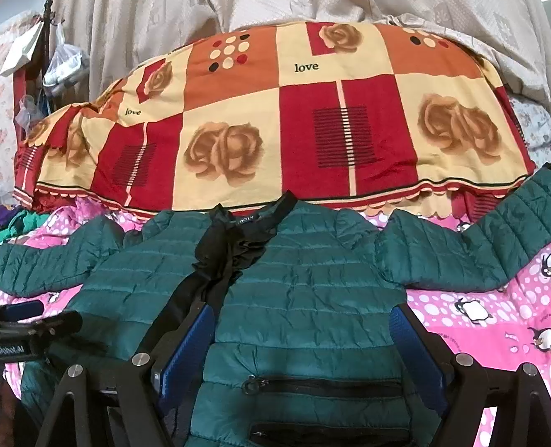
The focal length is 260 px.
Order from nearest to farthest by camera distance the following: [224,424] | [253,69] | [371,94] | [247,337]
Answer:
[224,424] < [247,337] < [371,94] < [253,69]

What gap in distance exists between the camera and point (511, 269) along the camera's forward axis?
24.6 cm

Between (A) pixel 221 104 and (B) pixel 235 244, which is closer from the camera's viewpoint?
(B) pixel 235 244

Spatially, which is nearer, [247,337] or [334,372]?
[334,372]

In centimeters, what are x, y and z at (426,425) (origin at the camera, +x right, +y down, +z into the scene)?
(10.2, 14.0, 11.2)

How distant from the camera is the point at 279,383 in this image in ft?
0.548

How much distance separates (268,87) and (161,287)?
483 mm

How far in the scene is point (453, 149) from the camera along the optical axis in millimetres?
414

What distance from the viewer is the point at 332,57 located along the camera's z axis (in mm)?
501

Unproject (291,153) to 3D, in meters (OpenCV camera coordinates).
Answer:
(0.031, -0.143, 0.514)

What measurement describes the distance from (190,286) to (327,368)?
0.181 m

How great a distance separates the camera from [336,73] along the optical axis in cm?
50.0

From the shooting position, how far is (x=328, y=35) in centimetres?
50.4

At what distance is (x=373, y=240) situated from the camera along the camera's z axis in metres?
0.346

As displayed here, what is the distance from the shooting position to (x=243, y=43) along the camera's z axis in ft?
1.846

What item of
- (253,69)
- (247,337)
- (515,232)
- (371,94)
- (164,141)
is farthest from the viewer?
(164,141)

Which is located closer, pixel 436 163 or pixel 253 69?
pixel 436 163

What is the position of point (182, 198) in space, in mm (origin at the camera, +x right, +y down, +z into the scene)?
(-220, -61, 576)

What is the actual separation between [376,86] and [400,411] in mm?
573

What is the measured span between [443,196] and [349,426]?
444 mm

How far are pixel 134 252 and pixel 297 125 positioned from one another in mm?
401

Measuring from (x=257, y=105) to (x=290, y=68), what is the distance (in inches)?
4.86

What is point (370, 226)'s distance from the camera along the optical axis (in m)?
0.430
